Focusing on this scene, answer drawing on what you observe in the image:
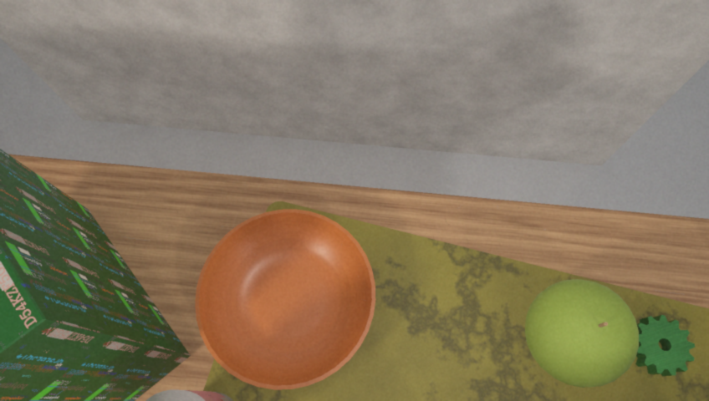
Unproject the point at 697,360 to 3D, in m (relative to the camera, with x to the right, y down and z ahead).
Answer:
(0.280, 0.131, 0.430)

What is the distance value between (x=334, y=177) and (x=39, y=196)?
31.43 inches

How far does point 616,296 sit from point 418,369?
162mm

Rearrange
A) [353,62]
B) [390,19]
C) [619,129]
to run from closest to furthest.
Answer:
[390,19]
[353,62]
[619,129]

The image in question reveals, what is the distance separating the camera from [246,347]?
0.429 meters

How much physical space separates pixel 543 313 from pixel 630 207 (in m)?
0.851

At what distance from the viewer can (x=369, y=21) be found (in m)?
0.791

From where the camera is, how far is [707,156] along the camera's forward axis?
1.150 metres

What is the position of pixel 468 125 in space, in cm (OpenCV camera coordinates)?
(22.7, -14.9, 104.9)

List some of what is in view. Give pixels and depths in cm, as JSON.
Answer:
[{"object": "bowl", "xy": [285, 299], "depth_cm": 44.9}]

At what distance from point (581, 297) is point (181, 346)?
1.033 ft

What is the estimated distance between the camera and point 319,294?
450 mm

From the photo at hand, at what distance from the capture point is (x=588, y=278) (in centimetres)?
45.5

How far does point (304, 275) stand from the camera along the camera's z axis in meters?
0.457

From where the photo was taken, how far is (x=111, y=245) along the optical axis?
46.7 cm

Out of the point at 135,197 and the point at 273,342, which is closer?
the point at 273,342

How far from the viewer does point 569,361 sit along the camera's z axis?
14.66 inches

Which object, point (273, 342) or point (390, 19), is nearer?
point (273, 342)
